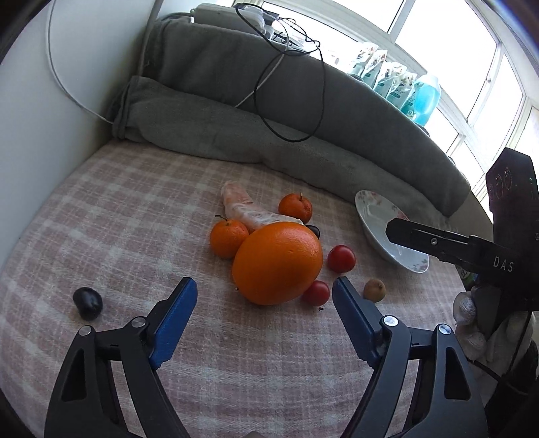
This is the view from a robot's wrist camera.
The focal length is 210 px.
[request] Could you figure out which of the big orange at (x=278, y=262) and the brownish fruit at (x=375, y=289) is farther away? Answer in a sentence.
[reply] Depth comparison of the big orange at (x=278, y=262) and the brownish fruit at (x=375, y=289): the farther is the brownish fruit.
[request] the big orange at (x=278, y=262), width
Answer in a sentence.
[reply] In reality, the big orange at (x=278, y=262) is 2.9 inches wide.
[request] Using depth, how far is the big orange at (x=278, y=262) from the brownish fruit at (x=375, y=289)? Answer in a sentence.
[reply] The distance separating the big orange at (x=278, y=262) and the brownish fruit at (x=375, y=289) is roughly 5.5 inches.
